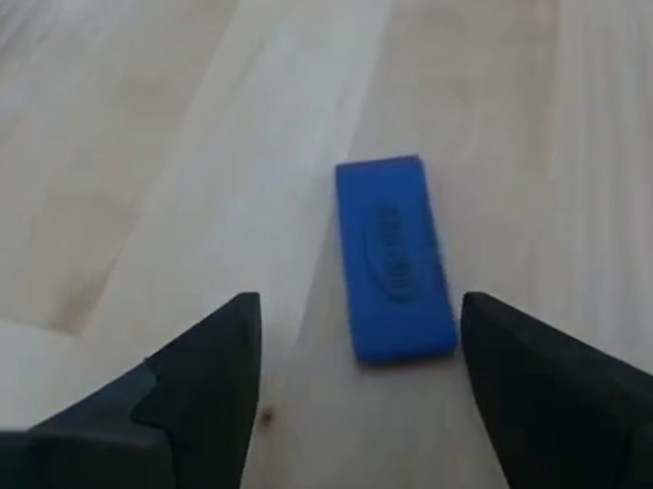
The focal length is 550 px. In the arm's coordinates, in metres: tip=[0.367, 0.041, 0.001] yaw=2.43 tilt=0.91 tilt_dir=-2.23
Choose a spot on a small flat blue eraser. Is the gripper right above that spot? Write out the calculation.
Small flat blue eraser: at (393, 260)
Where the gripper would land: (365, 319)
Gap right in the picture ≈ 0.006 m
Gap up in the picture ≈ 0.012 m
Picture right, in the arm's axes = (cos(yaw), sin(yaw)) = (cos(2.43), sin(2.43)) = (-0.757, 0.653)
Picture up, in the arm's axes = (-sin(yaw), cos(yaw)) = (-0.653, -0.757)
Move = gap right · picture right + gap up · picture up = 0.006 · (-0.757, 0.653) + 0.012 · (-0.653, -0.757) = (-0.012, -0.005) m
New position = tip + move = (0.367, 0.041) + (-0.012, -0.005) = (0.355, 0.036) m
Length of the move = √((-0.012)² + (-0.005)²) = 0.013 m
Lined up (within 0.02 m)? 0.013 < 0.02, so yes
